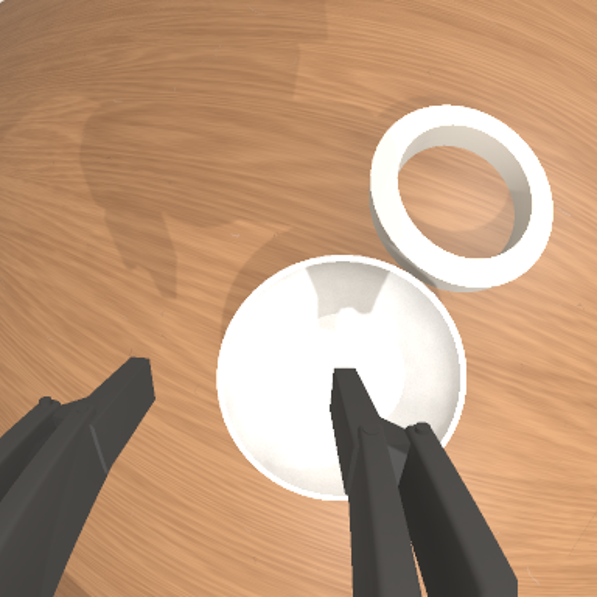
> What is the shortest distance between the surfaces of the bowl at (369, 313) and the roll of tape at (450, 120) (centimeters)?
0.8 cm
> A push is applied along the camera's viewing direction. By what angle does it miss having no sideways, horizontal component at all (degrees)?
11°
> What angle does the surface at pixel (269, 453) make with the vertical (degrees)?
33°
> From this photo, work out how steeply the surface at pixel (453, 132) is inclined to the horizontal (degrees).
89°
